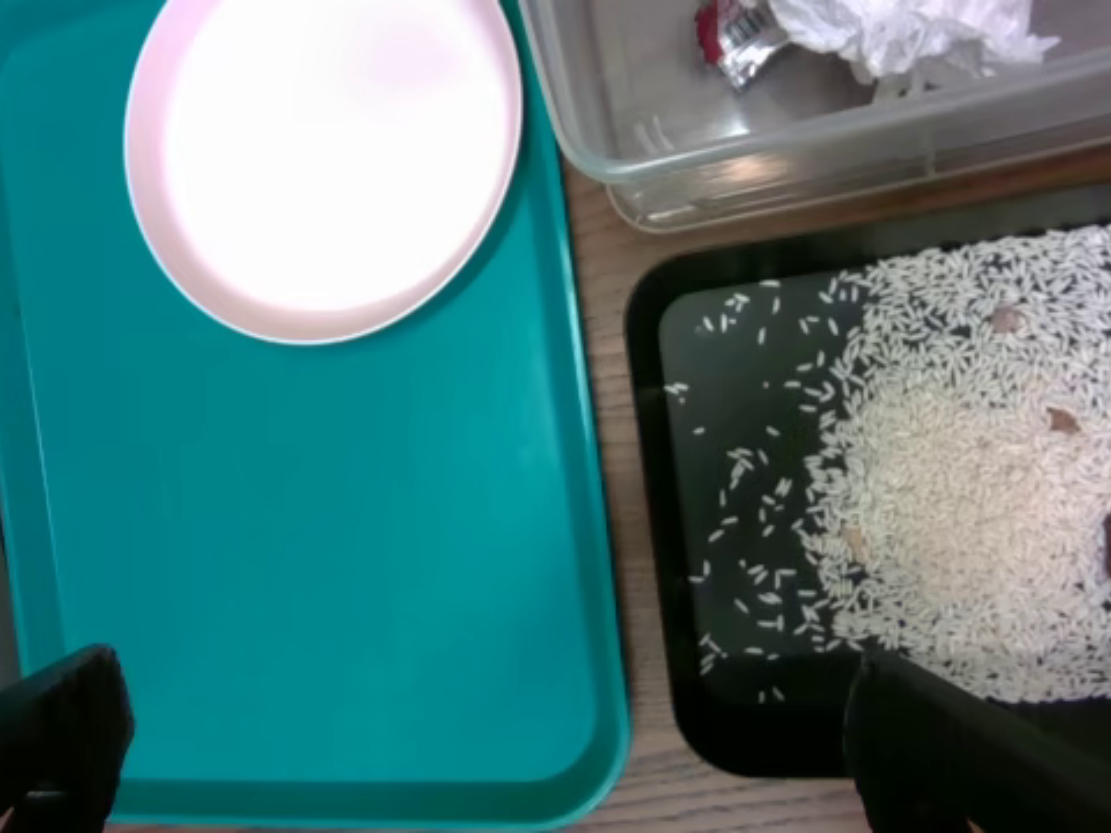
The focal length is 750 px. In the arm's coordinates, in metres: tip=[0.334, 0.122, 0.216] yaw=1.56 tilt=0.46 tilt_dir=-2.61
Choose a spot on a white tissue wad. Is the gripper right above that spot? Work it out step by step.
White tissue wad: at (920, 45)
Spot straight below the gripper: (618, 477)
Gap right in the picture ≈ 0.090 m
Gap up in the picture ≈ 0.140 m
Picture right, in the arm's axes = (cos(yaw), sin(yaw)) = (cos(1.56), sin(1.56)) = (0.011, 1.000)
Picture up, in the arm's axes = (-sin(yaw), cos(yaw)) = (-1.000, 0.011)
Move = gap right × picture right + gap up × picture up = 0.090 × (0.011, 1.000) + 0.140 × (-1.000, 0.011) = (-0.139, 0.092) m
Goal = tip + move = (0.334, 0.122) + (-0.139, 0.092) = (0.195, 0.214) m
Length of the move = √((-0.139)² + 0.092²) = 0.167 m
Lined up (within 0.02 m)? 0.167 ≥ 0.02, so no
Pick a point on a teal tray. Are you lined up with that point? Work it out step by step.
Teal tray: at (302, 517)
Spot straight below the gripper: (618, 477)
Gap right in the picture ≈ -0.146 m
Gap up in the picture ≈ -0.025 m
Picture right, in the arm's axes = (cos(yaw), sin(yaw)) = (cos(1.56), sin(1.56)) = (0.011, 1.000)
Picture up, in the arm's axes = (-sin(yaw), cos(yaw)) = (-1.000, 0.011)
Move = gap right × picture right + gap up × picture up = -0.146 × (0.011, 1.000) + (-0.025) × (-1.000, 0.011) = (0.023, -0.146) m
Goal = tip + move = (0.334, 0.122) + (0.023, -0.146) = (0.357, -0.024) m
Length of the move = √(0.023² + (-0.146)²) = 0.148 m
Lined up (within 0.02 m)? 0.148 ≥ 0.02, so no
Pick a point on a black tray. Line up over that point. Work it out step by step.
Black tray: at (771, 739)
Spot straight below the gripper: (618, 477)
Gap right in the picture ≈ 0.062 m
Gap up in the picture ≈ -0.101 m
Picture right, in the arm's axes = (cos(yaw), sin(yaw)) = (cos(1.56), sin(1.56)) = (0.011, 1.000)
Picture up, in the arm's axes = (-sin(yaw), cos(yaw)) = (-1.000, 0.011)
Move = gap right × picture right + gap up × picture up = 0.062 × (0.011, 1.000) + (-0.101) × (-1.000, 0.011) = (0.102, 0.061) m
Goal = tip + move = (0.334, 0.122) + (0.102, 0.061) = (0.436, 0.183) m
Length of the move = √(0.102² + 0.061²) = 0.119 m
Lined up to begin with (within 0.02 m)? 0.119 ≥ 0.02, so no
